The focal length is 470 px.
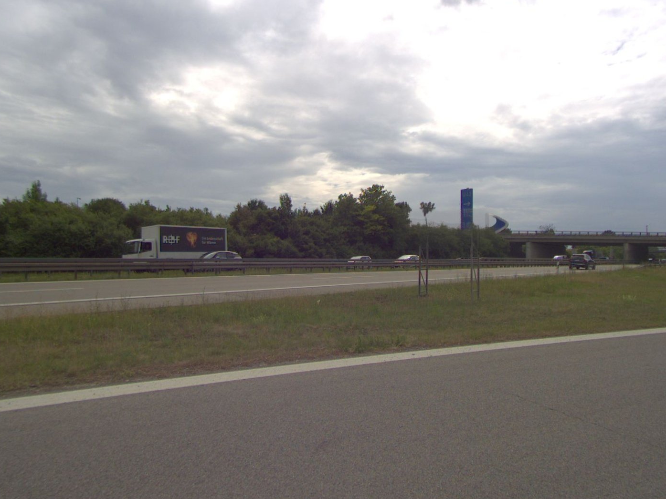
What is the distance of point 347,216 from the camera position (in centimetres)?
7185

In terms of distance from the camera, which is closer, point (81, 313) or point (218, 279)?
point (81, 313)

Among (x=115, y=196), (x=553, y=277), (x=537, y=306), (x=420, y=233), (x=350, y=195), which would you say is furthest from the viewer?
(x=350, y=195)

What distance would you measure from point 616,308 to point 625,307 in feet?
0.92

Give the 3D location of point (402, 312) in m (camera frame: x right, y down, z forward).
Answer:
(1.54, 1.36, 10.67)

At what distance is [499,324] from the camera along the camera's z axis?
9170mm

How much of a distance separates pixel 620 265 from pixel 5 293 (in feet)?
170

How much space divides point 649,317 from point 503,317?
9.16 ft

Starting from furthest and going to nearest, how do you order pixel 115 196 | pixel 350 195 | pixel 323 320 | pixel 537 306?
pixel 350 195 → pixel 115 196 → pixel 537 306 → pixel 323 320

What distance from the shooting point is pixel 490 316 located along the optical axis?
413 inches

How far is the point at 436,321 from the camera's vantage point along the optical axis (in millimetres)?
9612

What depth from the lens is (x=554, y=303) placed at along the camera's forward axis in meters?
13.0

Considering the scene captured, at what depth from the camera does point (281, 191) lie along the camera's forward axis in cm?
6291

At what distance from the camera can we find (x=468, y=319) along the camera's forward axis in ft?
31.9

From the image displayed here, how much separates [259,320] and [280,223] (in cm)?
5075

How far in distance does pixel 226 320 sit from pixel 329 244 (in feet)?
179

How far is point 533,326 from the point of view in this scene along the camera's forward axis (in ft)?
28.4

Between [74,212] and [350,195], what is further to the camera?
[350,195]

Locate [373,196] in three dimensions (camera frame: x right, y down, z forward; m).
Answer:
(6.62, -8.49, 78.16)

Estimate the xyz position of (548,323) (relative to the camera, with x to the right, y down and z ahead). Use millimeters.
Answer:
(3978, 1311, 9035)

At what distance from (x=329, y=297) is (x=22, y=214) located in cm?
3604

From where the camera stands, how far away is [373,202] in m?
75.2

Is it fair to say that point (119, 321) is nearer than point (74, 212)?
Yes
